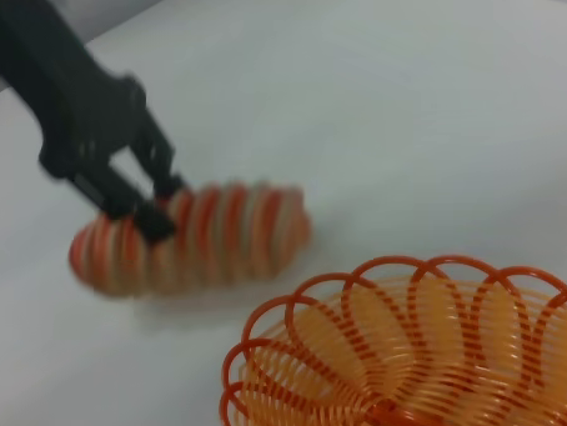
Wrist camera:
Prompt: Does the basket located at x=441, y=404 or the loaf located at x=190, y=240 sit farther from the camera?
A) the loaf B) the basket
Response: A) the loaf

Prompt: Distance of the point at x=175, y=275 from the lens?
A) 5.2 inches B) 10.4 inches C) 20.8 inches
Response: C) 20.8 inches

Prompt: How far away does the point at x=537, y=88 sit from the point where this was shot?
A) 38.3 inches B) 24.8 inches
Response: B) 24.8 inches

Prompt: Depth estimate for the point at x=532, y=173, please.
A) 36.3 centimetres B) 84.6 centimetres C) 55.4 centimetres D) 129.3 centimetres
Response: C) 55.4 centimetres

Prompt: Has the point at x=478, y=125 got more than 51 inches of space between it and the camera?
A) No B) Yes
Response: A) No

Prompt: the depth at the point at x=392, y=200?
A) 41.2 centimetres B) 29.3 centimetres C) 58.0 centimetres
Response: C) 58.0 centimetres

